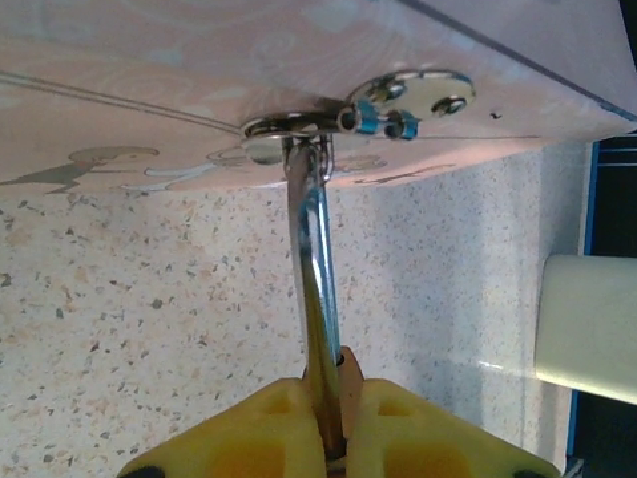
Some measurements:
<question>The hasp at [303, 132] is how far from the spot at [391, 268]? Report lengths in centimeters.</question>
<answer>about 20.8 cm</answer>
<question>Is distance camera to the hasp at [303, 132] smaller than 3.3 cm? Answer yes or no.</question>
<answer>no</answer>
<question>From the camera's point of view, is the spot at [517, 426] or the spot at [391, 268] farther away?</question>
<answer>the spot at [517, 426]</answer>
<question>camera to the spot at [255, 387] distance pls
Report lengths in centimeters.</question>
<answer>about 20.6 cm</answer>
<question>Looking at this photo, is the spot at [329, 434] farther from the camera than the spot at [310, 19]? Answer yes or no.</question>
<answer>yes</answer>
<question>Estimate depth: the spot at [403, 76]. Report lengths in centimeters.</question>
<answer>about 6.5 cm</answer>
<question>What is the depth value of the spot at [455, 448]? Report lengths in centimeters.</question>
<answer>about 6.9 cm</answer>
